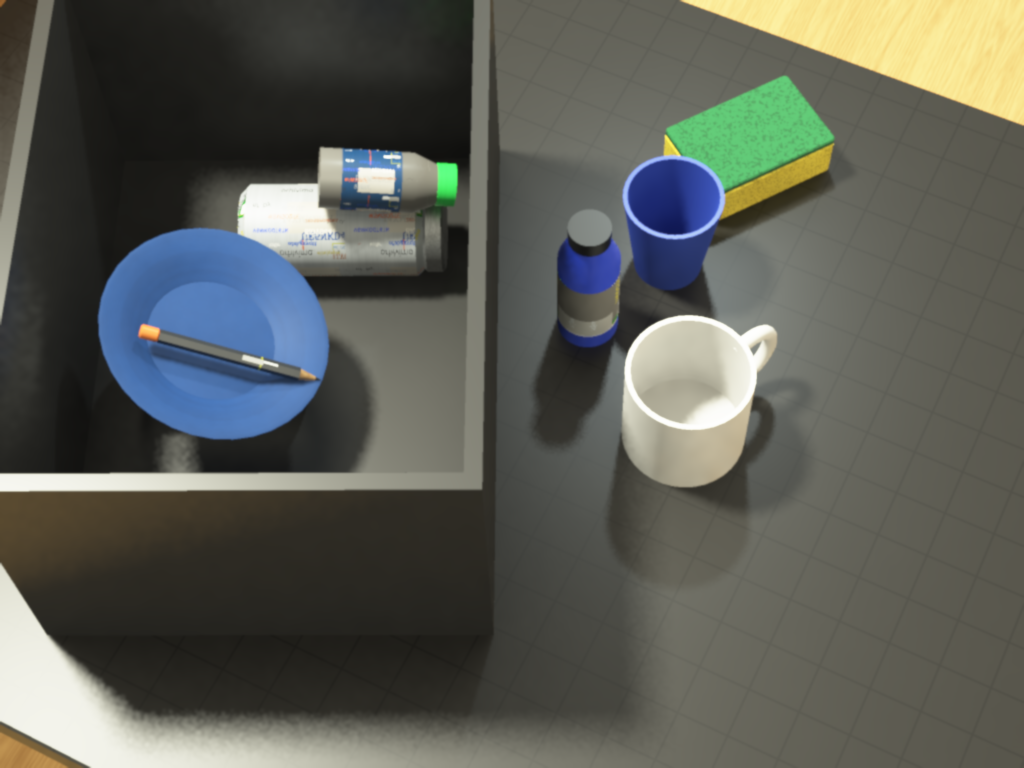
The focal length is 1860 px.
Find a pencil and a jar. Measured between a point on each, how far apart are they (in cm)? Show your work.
Pencil: at (224, 353), depth ~ 123.3 cm
Jar: at (342, 234), depth ~ 132.7 cm
Gap across the image ~ 11.1 cm
Depth gap = 132.7 - 123.3 = 9.4 cm
Total distance = sqrt(gap across the image**2 + depth gap**2) = sqrt(11.1**2 + 9.4**2) = 14.5 cm
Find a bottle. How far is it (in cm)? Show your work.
Pixel: (588, 280)
Edge pixels: (557, 278), (619, 278)
Apparent size = 619 - 557 = 62 px
True size ~ 4.3 cm
Distance from the camera = focal length * true size / apparent size = 1860 * 4.3 / 62 = 129.0 cm
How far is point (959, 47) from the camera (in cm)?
256.0
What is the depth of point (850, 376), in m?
1.332
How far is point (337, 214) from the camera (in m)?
1.327
